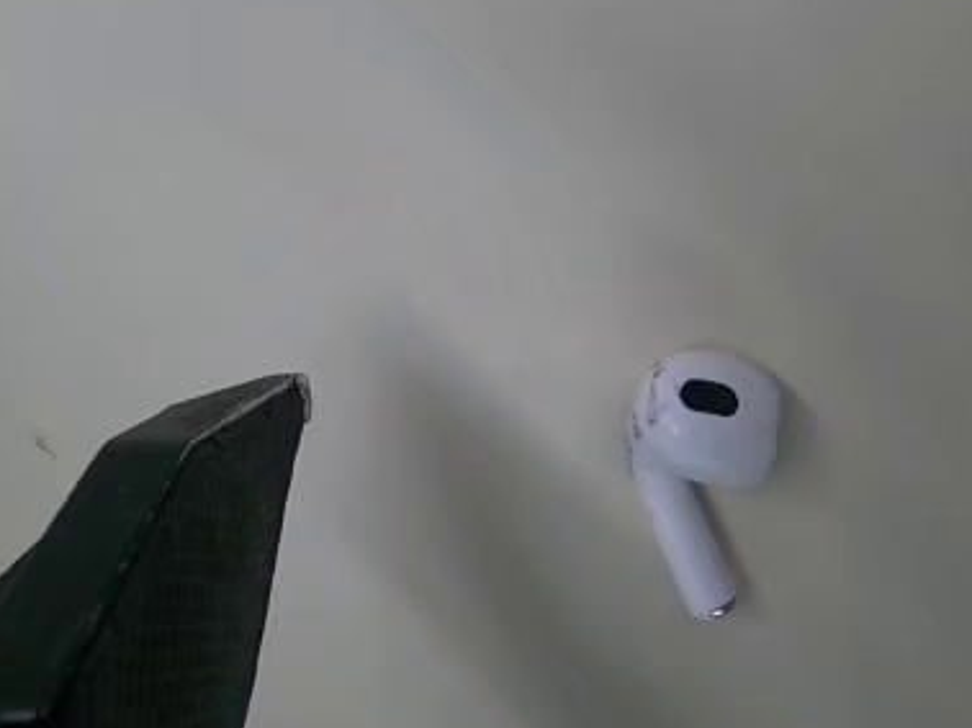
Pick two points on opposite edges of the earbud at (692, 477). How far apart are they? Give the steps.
Actual size ≈ 2.5 cm
Endpoints: (670, 566), (723, 354)
Apparent size = √((723 − 670)² + (566 − 354)²) = 219 px
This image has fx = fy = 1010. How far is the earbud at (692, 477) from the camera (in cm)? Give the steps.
Depth = focal length × actual size ÷ apparent size = 1010 × 2.5 ÷ 219 = 11.5 cm
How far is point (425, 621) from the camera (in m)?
0.121
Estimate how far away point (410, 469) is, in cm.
12.1
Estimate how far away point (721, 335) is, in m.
0.115
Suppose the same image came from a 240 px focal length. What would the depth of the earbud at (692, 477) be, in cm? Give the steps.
Depth = focal length × actual size ÷ apparent size = 240 × 2.5 ÷ 219 = 2.7 cm
